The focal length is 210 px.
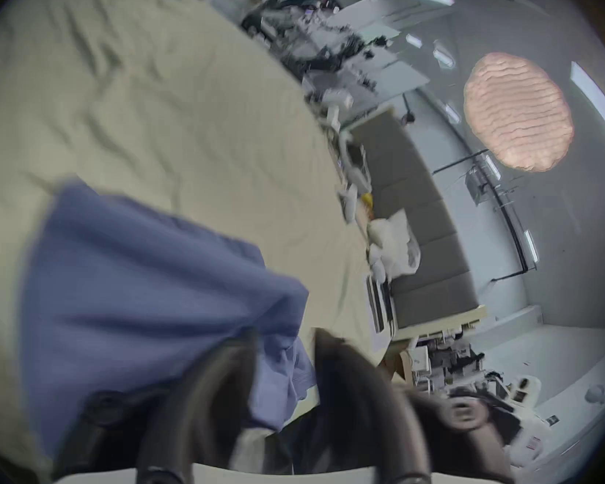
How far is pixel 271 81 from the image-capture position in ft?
1.63

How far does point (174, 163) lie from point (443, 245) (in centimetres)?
91.3

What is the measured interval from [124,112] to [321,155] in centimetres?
55.3

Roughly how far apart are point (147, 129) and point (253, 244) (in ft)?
0.55

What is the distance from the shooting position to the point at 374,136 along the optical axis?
1.03 m

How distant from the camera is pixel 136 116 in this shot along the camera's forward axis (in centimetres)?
13.4

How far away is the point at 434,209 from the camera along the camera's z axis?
78.9cm

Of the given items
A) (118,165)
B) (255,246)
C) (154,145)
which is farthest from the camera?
(255,246)

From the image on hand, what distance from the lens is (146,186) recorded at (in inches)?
5.40

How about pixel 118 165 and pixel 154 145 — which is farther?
pixel 154 145

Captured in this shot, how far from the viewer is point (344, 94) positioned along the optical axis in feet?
2.41

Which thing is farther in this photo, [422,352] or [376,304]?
[422,352]

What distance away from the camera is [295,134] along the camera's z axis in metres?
0.48

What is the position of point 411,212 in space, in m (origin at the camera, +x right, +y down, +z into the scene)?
(0.485, -0.133, 0.845)

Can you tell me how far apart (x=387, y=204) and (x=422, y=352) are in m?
1.57

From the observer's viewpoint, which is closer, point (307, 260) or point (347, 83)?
point (307, 260)

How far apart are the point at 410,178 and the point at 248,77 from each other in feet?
2.66

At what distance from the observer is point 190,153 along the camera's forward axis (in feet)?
0.62

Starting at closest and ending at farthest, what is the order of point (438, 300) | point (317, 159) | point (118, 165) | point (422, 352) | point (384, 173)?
1. point (118, 165)
2. point (317, 159)
3. point (438, 300)
4. point (384, 173)
5. point (422, 352)

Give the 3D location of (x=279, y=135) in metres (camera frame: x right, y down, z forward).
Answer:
(-0.046, -0.224, 0.397)

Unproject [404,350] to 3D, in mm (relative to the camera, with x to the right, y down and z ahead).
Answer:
(937, 965, 1570)

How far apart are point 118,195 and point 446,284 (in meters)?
0.95

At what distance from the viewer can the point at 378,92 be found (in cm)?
232.9
